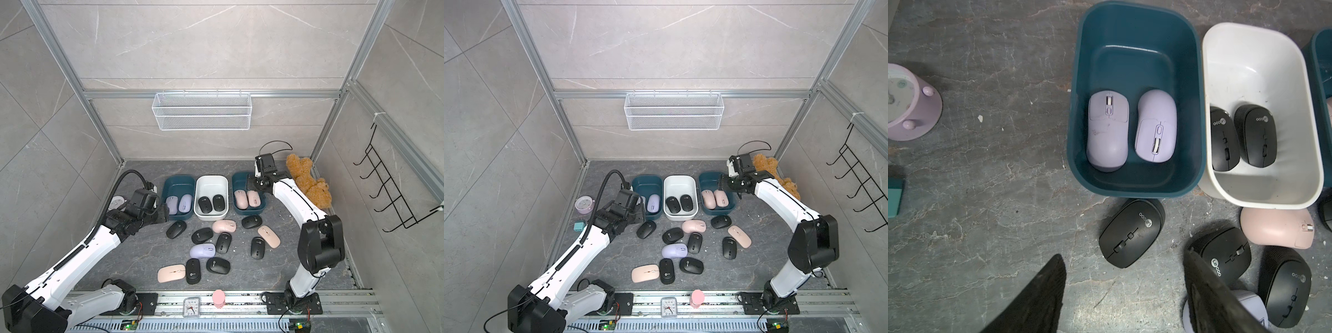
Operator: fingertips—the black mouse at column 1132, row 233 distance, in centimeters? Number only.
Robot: 14
